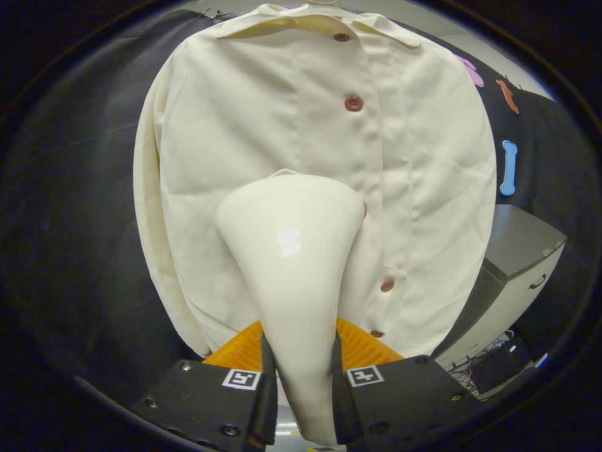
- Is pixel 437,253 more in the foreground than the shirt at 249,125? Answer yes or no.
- No
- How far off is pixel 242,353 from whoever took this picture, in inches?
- 3.3 inches
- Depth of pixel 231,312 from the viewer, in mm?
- 172 millimetres
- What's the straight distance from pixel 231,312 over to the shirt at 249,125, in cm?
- 18.8 centimetres
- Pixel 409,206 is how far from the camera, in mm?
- 151 millimetres
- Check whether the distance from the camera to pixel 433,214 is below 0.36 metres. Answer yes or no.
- Yes
